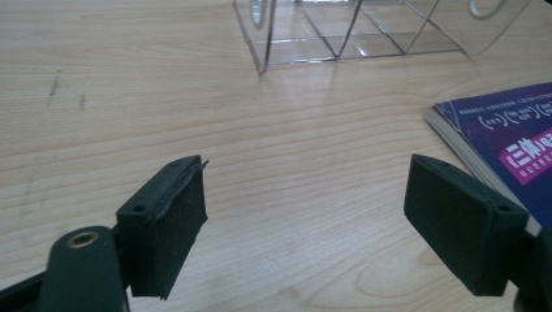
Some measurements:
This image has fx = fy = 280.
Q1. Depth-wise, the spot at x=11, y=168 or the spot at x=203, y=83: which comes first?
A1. Going with the spot at x=11, y=168.

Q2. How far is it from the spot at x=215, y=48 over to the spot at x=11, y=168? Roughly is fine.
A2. About 176 mm apart.

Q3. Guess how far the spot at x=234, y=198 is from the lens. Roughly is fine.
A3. It's about 178 mm away.

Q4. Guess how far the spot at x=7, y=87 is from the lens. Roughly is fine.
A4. Around 204 mm.

